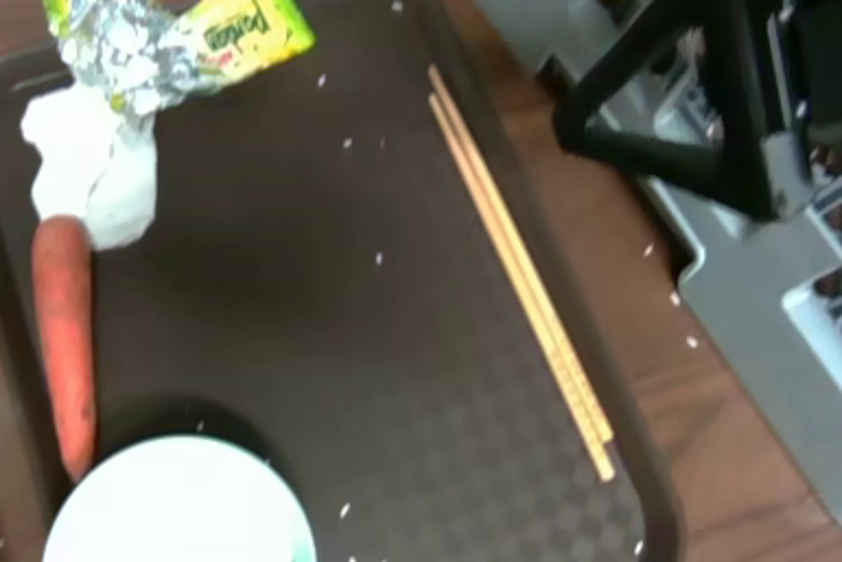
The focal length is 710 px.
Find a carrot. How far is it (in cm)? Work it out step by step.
Location: (62, 241)
Endpoints: (59, 217), (69, 472)
Apparent size = √((69 − 59)² + (472 − 217)²) = 255 px
True size ≈ 13.3 cm
Depth = focal length × true size / apparent size = 710 × 13.3 / 255 = 37.0 cm
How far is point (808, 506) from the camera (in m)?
0.38
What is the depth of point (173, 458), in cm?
32.7
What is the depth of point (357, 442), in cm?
37.1
